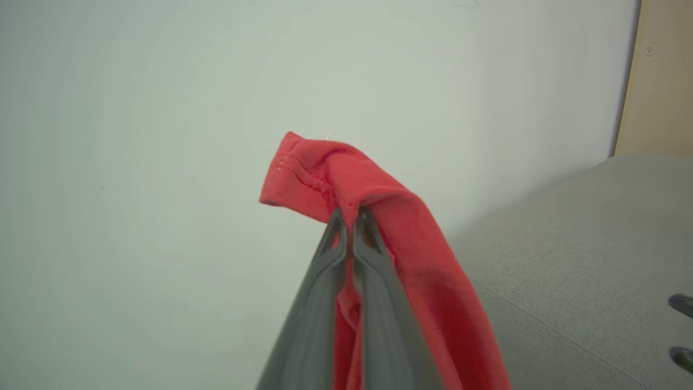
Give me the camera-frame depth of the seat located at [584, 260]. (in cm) About 46.4 cm
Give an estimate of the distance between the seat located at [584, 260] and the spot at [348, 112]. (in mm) About 521 mm
